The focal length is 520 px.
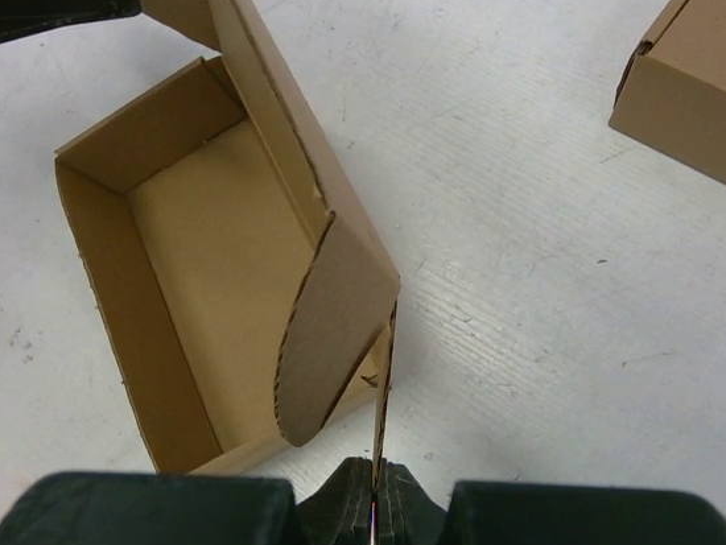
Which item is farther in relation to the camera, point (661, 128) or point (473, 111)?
point (473, 111)

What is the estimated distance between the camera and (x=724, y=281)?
0.727 ft

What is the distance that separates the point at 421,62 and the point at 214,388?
20.7cm

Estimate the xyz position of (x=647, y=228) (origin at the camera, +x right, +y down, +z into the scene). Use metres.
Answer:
(0.132, -0.020, 0.236)

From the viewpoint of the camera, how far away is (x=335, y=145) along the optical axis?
0.285m

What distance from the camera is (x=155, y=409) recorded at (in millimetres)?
229

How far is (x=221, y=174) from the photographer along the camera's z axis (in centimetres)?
29.5

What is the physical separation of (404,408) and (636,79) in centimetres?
17.7

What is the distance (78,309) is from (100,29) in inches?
7.78

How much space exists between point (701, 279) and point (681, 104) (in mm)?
76

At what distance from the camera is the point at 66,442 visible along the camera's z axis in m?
0.269

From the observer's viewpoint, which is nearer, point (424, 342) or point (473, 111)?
point (424, 342)

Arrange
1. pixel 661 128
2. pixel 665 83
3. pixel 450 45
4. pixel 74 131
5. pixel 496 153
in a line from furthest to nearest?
pixel 74 131
pixel 450 45
pixel 496 153
pixel 661 128
pixel 665 83

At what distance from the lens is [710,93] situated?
0.650 ft

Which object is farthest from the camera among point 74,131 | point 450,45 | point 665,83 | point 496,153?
point 74,131

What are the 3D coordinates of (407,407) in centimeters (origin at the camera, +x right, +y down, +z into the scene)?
(2.0, 6.1, 23.6)

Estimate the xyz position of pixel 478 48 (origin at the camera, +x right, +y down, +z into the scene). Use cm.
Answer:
(6.4, -12.4, 28.4)

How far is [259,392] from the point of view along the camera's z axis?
10.00 inches

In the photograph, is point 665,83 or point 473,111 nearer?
point 665,83

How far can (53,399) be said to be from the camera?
0.913 feet

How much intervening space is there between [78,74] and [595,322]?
0.352 m

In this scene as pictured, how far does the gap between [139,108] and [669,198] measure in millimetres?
263

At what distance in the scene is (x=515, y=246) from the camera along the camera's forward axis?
0.247m
